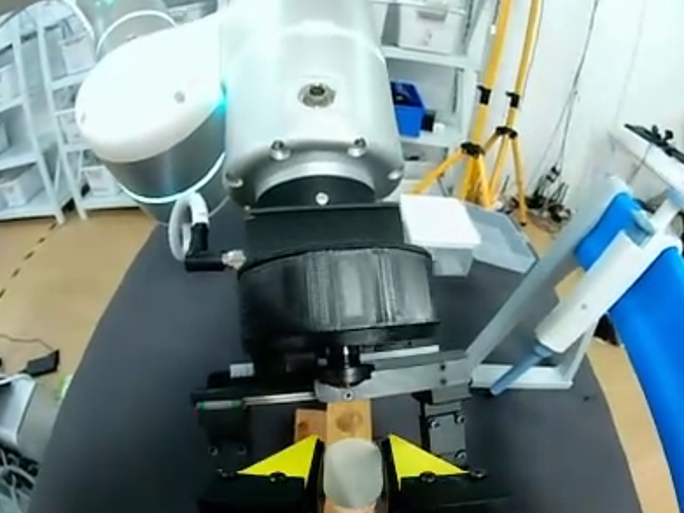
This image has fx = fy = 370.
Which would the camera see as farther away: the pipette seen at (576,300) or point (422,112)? For the pipette seen at (576,300) versus point (422,112), the deeper object is point (422,112).
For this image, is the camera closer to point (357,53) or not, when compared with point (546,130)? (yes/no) Yes
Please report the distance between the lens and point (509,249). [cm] The photo places point (509,249) at a depth of 56.8 centimeters.
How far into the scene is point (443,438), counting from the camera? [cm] Seen from the camera, point (443,438) lies at a depth of 16.2 centimeters.
